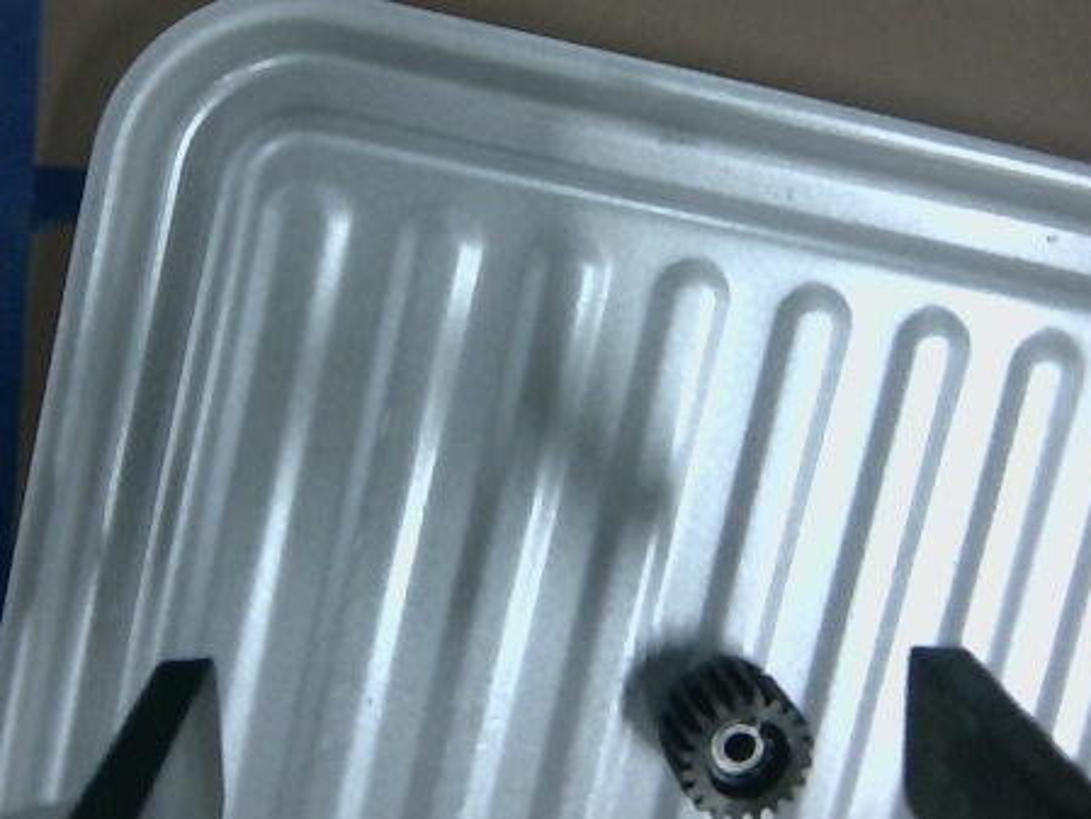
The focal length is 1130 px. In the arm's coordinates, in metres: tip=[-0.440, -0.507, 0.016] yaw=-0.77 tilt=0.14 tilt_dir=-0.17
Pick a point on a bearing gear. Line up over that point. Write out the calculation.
Bearing gear: pixel (735, 735)
Where the gripper would land: (532, 632)
Error right in the image ≈ 0.031 m
Error up in the image ≈ -0.016 m
Image right, in the arm's axes = (cos(yaw), sin(yaw)) = (cos(-0.77), sin(-0.77)) = (0.718, -0.696)
Image up, in the arm's axes = (-sin(yaw), cos(yaw)) = (0.696, 0.718)
Move = error right · image right + error up · image up = 0.031 · (0.718, -0.696) + (-0.016) · (0.696, 0.718) = (0.011, -0.033) m
Goal = tip + move = (-0.440, -0.507) + (0.011, -0.033) = (-0.429, -0.540) m
Length of the move = √(0.011² + (-0.033)²) = 0.035 m
Lined up to begin with (within 0.02 m)? 0.035 ≥ 0.02, so no
